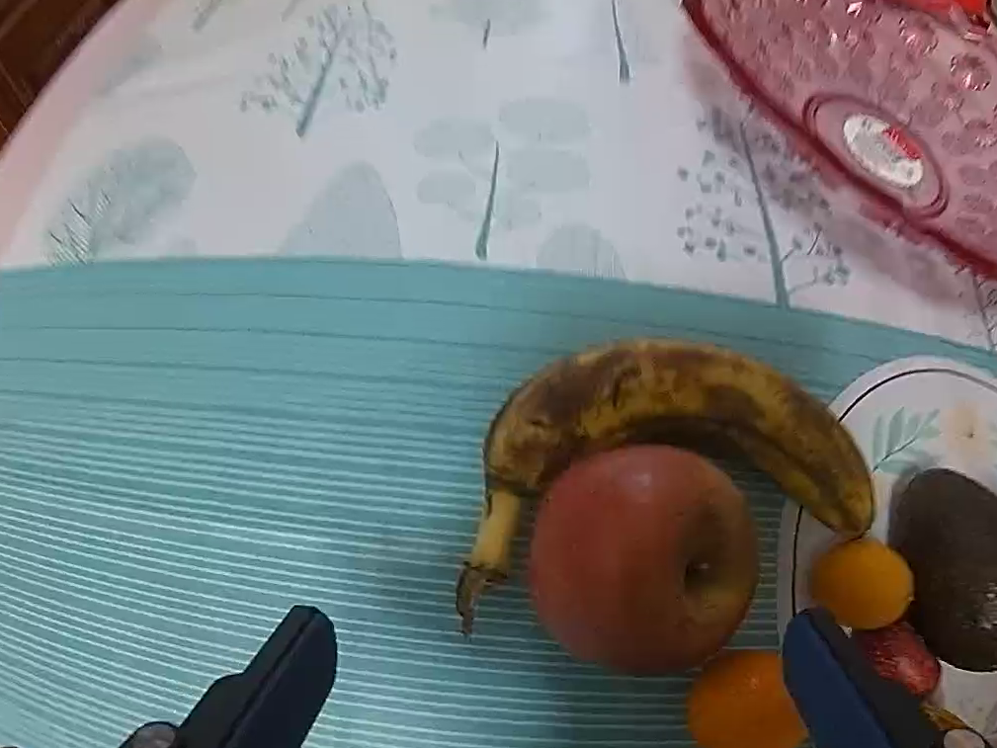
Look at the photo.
Prompt: depth from camera for the red apple seen at column 645, row 545
Response: ~150mm

Prompt: Would you mind estimating how wide the red apple seen at column 645, row 545 is?
Response: ~63mm

